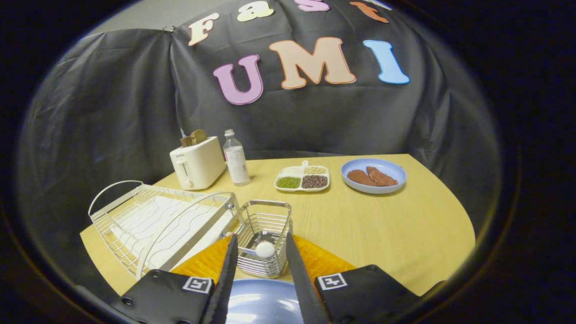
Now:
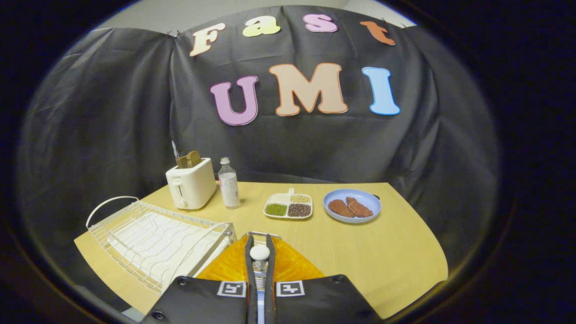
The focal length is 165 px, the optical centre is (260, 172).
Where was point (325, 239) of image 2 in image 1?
[346, 211]
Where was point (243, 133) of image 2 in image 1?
[250, 111]
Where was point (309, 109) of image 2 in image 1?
[315, 80]
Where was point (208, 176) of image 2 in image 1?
[215, 154]
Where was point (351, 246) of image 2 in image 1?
[377, 219]
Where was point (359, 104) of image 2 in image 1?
[366, 75]
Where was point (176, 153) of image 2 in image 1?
[184, 137]
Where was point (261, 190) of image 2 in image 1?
[273, 166]
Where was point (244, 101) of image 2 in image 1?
[248, 80]
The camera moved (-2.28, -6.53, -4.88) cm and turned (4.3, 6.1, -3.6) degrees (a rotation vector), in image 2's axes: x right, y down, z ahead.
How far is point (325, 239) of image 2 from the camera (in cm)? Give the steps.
In image 1: (346, 211)
Lens distortion: too large to triangulate
Estimated depth: about 36.4 cm
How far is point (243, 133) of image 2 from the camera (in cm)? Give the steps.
In image 1: (250, 111)
Lens distortion: too large to triangulate
Estimated depth: about 89.1 cm
